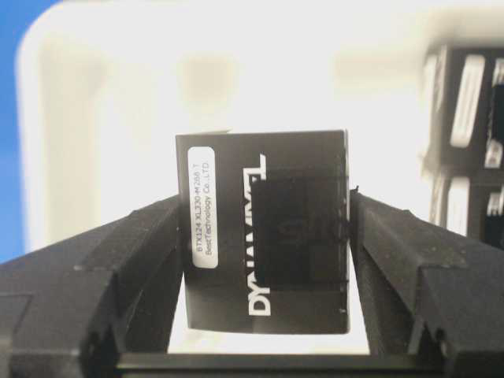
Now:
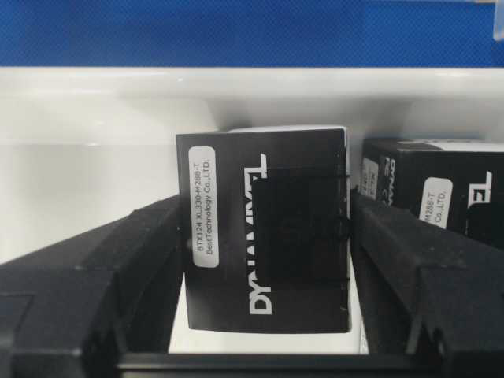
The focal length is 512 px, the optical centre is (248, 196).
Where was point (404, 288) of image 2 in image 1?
on the gripper
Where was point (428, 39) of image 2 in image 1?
out of view
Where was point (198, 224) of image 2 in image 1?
moved
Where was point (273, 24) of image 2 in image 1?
out of view
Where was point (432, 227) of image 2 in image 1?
on the gripper
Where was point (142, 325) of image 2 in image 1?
on the gripper
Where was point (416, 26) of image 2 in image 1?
out of view
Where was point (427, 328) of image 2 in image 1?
on the gripper
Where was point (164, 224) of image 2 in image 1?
on the gripper
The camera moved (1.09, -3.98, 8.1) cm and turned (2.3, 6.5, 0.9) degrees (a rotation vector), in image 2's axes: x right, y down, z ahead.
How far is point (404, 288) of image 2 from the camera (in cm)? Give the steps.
Match in image 1: it moves with the camera, so can't triangulate
Estimated depth ~ 10.3 cm
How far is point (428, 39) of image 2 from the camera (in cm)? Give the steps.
Match in image 1: out of view, so can't triangulate
Estimated depth ~ 20.4 cm
